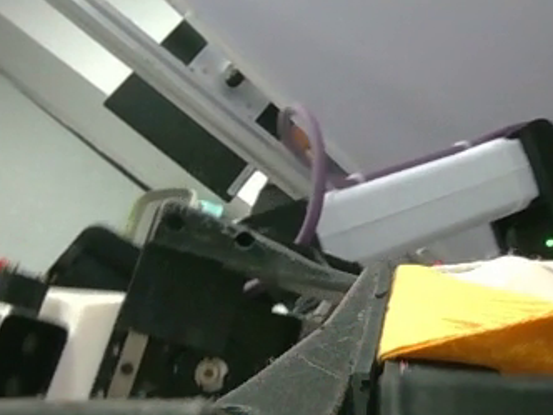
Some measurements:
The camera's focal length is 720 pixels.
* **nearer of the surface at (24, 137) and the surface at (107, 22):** The surface at (107, 22)
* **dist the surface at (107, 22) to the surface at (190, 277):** 55.1 cm
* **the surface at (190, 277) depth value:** 34.7 cm
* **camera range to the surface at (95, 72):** 321.4 cm
